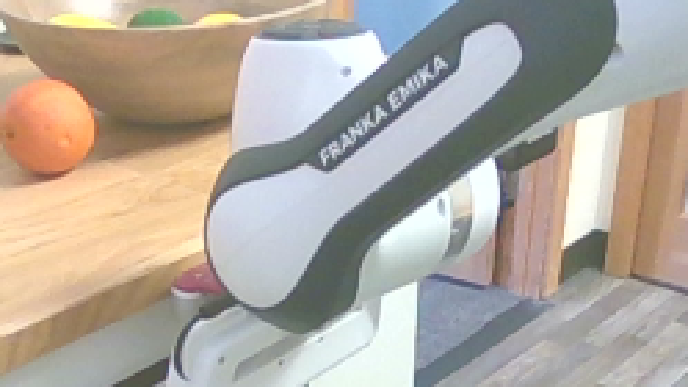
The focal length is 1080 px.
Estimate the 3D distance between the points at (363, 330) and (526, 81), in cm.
37.3
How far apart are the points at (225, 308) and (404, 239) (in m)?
0.157
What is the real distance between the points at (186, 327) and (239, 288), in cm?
10.9
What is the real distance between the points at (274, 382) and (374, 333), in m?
0.113
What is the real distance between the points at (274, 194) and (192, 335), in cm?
16.1
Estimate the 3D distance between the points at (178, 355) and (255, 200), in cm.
15.8
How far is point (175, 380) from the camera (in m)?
0.684
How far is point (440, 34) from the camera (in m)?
0.460
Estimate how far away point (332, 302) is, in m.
0.541
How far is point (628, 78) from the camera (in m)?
0.442
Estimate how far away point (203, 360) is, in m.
0.667
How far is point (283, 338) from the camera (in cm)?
72.5
